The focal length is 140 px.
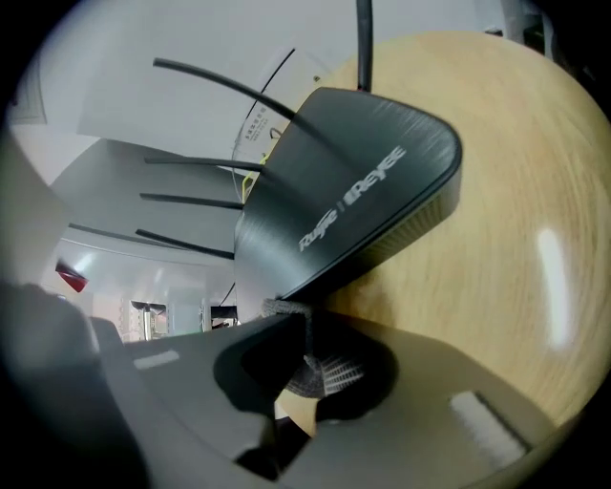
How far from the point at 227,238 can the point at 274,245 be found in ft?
1.33

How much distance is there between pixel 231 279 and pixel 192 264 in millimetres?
154

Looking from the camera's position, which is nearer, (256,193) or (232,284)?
(256,193)

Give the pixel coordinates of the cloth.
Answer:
(301, 375)

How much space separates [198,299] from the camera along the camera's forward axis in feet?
1.83

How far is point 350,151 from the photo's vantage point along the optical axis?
0.06 m

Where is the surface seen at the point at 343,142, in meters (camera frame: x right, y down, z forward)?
(0.019, -0.052, 0.066)

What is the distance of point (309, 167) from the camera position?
87 millimetres

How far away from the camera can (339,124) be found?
7.0 cm

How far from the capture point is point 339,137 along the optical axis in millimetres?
69

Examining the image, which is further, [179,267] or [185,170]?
[185,170]

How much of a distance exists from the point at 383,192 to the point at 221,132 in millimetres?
472

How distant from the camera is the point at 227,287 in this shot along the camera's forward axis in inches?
19.89

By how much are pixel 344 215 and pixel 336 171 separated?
25 mm

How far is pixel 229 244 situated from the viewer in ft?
1.41

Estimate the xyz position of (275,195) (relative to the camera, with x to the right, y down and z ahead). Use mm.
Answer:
(-28, -41, 123)

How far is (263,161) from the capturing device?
28.3 centimetres

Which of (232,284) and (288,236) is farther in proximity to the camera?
(232,284)
